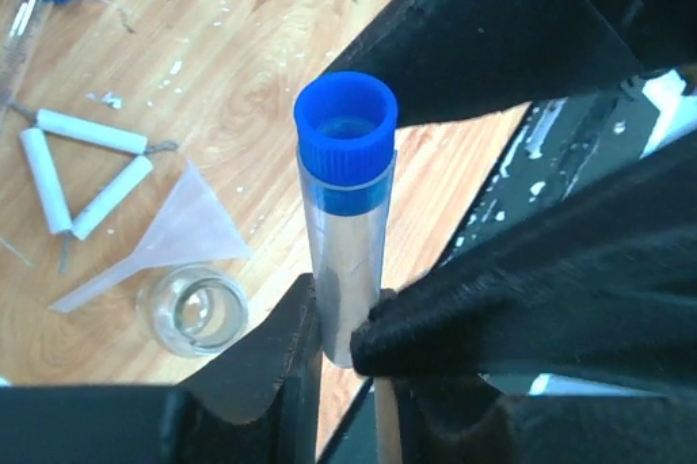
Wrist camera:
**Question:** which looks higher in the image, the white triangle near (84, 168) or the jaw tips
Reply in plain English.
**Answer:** In the image, the white triangle near (84, 168) appears higher than the jaw tips.

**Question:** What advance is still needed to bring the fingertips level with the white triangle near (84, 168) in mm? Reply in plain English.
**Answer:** The white triangle near (84, 168): 137 mm.

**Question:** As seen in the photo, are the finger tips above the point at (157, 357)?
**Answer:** Yes.

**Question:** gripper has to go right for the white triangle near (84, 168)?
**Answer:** no

